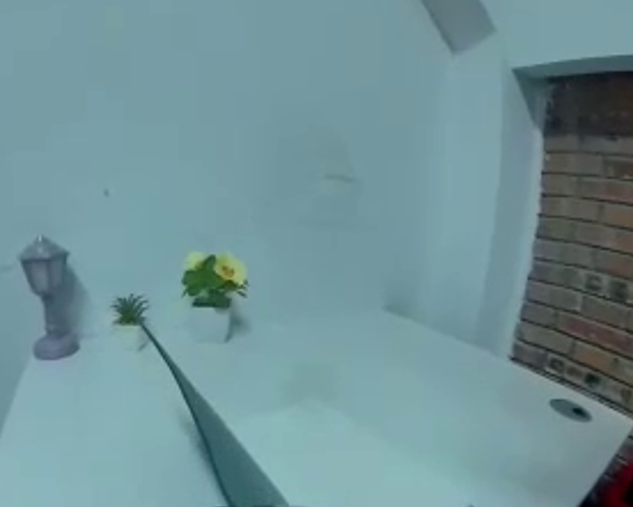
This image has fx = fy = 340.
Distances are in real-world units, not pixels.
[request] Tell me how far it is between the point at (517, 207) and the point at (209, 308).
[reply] Around 83.5 cm, point to point.
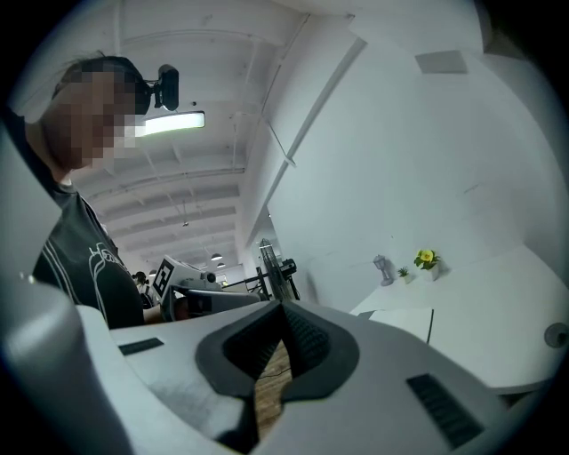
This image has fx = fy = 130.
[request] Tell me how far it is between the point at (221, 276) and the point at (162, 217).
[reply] Around 294.5 cm, point to point.
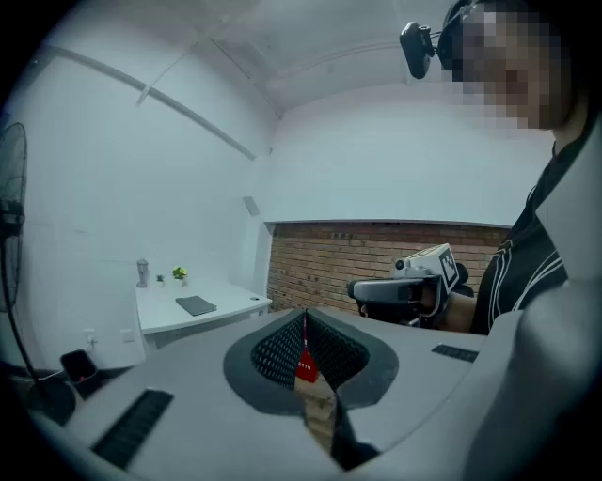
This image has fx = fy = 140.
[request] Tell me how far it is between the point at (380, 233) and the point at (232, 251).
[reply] Around 134.4 cm, point to point.
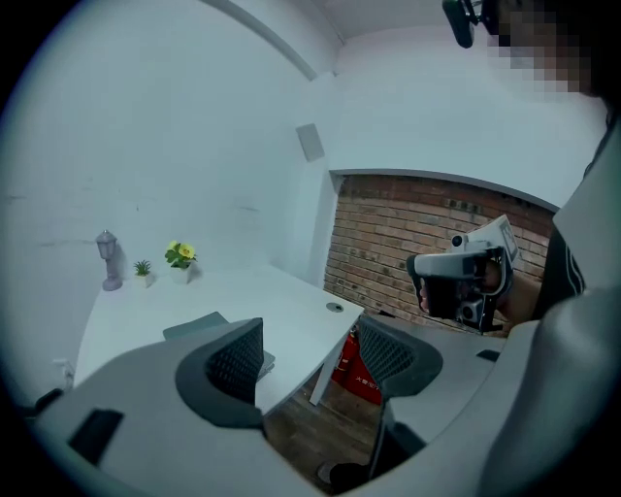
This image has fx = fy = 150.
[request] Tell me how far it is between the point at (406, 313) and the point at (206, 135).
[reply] Around 134.7 cm, point to point.
